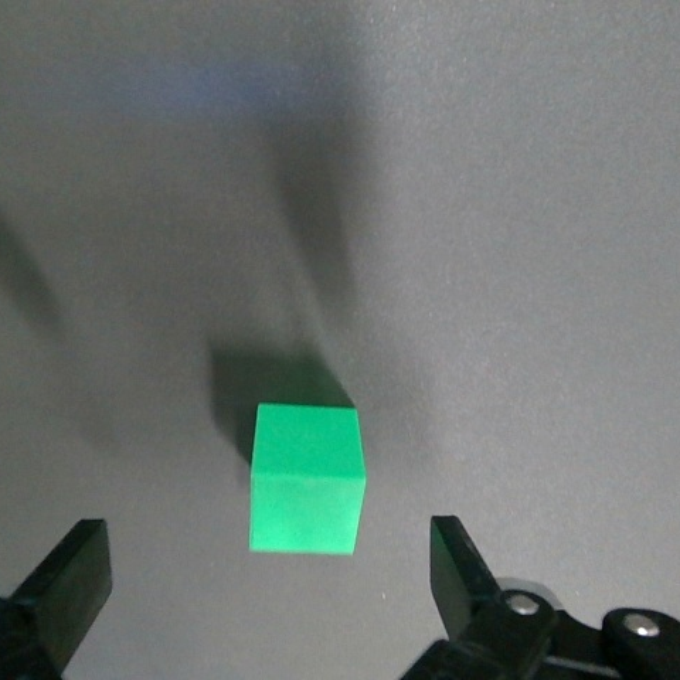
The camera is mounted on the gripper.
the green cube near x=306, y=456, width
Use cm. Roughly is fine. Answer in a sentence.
In reality, the green cube near x=306, y=456 is 3 cm wide.

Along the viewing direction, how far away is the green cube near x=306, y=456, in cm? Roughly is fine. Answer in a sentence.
Relative to the camera, the green cube near x=306, y=456 sits at a depth of 17 cm.

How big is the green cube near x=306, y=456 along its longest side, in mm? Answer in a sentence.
Taking its longest dimension, the green cube near x=306, y=456 measures about 48 mm.

